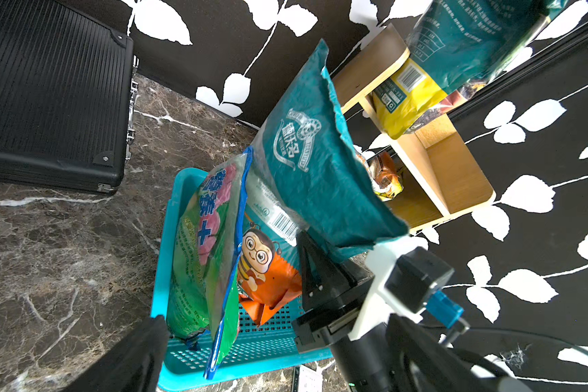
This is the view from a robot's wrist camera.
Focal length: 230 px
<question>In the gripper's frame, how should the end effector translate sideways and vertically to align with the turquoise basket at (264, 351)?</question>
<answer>left: 2.0 cm / down: 25.8 cm</answer>
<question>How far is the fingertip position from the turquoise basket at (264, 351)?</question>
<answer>29.6 cm</answer>
